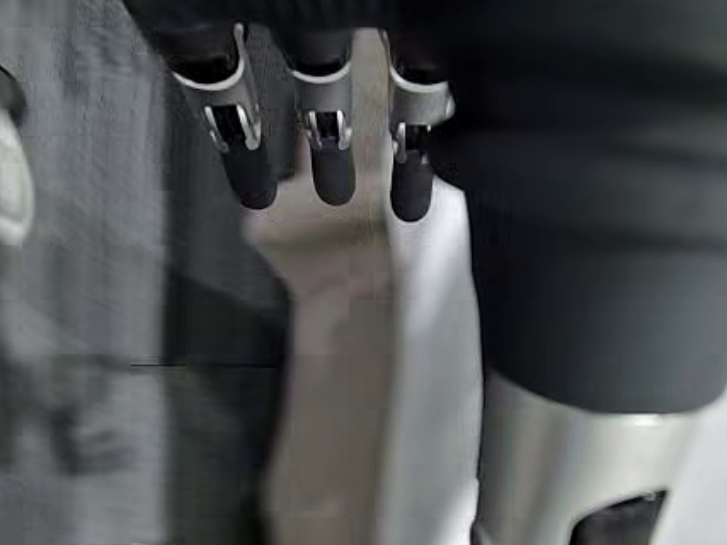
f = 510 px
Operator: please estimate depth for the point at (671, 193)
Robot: about 5.1 centimetres
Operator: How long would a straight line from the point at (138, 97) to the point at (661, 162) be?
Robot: about 73.6 centimetres
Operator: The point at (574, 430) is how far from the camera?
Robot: about 6.1 centimetres
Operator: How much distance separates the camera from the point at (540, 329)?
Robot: about 6.0 centimetres
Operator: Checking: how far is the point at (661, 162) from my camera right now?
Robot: about 5.1 centimetres
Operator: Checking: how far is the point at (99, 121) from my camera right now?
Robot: about 65.9 centimetres
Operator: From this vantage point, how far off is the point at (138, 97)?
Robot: about 68.6 centimetres
